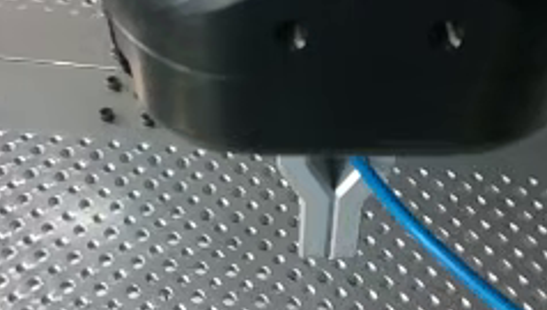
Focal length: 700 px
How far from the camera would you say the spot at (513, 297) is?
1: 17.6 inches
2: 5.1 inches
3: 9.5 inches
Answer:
1: 17.6 inches
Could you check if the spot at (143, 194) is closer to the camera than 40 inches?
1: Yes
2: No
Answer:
1: Yes
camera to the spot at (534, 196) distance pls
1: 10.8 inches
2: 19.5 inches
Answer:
2: 19.5 inches
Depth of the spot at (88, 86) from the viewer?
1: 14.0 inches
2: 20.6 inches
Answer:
2: 20.6 inches
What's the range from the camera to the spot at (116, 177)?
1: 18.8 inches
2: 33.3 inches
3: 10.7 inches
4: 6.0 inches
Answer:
1: 18.8 inches
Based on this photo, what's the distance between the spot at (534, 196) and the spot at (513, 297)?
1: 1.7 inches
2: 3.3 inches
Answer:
2: 3.3 inches
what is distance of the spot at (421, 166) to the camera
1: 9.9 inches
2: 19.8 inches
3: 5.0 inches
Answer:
2: 19.8 inches
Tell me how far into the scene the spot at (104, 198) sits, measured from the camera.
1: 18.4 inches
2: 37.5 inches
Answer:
1: 18.4 inches
